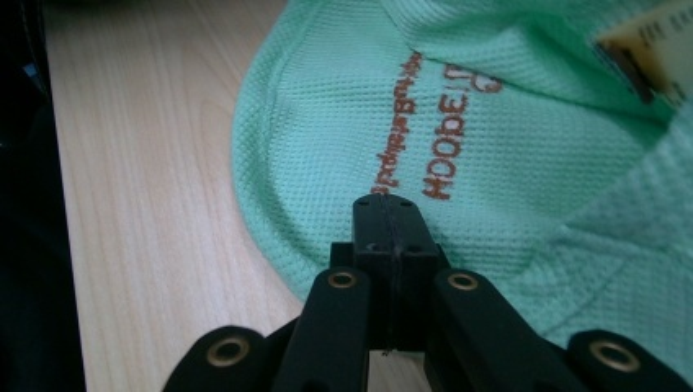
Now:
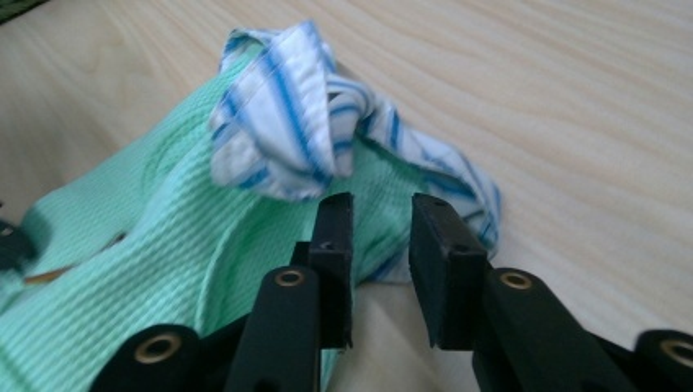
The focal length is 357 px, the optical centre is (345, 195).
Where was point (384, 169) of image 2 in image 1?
out of view
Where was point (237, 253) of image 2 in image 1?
out of view
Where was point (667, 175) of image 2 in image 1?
out of view
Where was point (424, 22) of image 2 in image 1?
out of view
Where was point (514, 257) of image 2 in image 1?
out of view
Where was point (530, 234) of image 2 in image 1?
out of view
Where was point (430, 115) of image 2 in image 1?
out of view
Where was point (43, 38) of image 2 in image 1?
out of view
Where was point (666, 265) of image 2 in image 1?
out of view
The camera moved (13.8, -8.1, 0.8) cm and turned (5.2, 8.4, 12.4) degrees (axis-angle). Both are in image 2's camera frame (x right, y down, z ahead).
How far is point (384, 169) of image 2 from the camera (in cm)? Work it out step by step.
Match in image 1: out of view, so can't triangulate
Depth by eye ≈ 11.9 cm
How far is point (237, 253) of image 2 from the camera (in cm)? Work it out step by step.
Match in image 1: out of view, so can't triangulate
Depth by eye ≈ 10.4 cm
